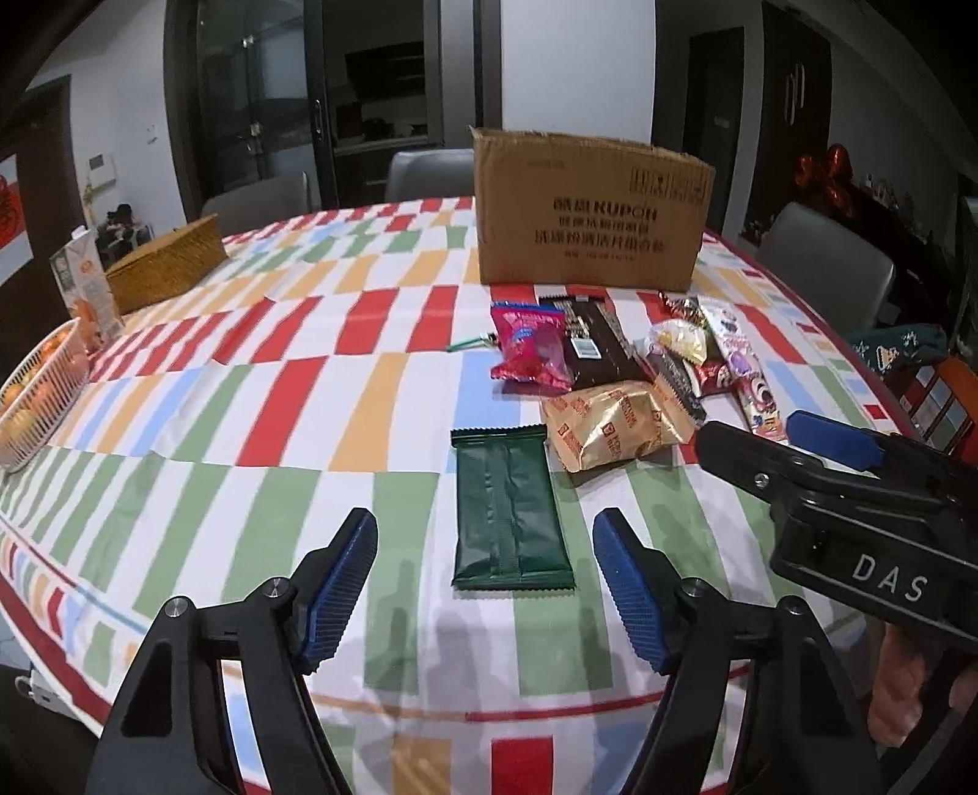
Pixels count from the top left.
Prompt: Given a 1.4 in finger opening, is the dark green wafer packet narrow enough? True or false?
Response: False.

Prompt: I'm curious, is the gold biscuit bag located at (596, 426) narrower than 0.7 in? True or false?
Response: False.

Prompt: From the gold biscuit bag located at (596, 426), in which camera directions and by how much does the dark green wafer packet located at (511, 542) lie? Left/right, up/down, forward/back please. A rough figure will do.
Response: 2 in to the left; 2 in down; 1 in back.

